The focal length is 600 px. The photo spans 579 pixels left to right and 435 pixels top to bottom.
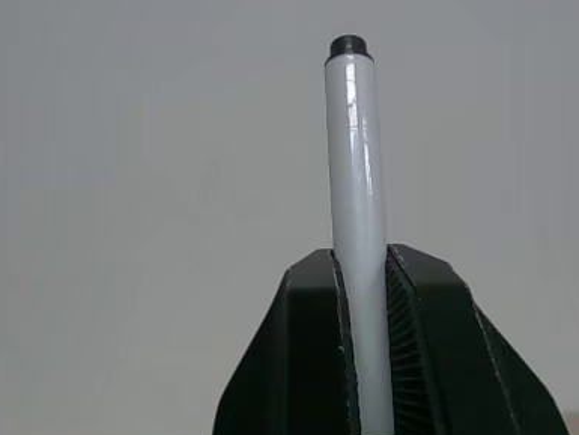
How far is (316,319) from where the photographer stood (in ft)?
0.23

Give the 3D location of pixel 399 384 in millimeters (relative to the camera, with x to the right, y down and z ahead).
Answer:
(14, 21, 73)

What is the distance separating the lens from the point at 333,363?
64 mm

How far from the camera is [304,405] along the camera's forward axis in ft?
0.20

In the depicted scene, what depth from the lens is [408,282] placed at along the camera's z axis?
0.249ft

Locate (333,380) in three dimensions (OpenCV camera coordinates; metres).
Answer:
(0.005, 0.017, 0.062)

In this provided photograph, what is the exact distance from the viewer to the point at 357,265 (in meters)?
0.09

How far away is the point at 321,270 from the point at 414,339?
1.8cm

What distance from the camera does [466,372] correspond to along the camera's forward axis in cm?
6.3

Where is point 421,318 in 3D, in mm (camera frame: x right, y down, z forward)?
(15, 12, 69)

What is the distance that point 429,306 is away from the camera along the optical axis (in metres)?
0.07

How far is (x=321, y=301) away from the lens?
71 millimetres

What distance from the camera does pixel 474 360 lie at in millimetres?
64
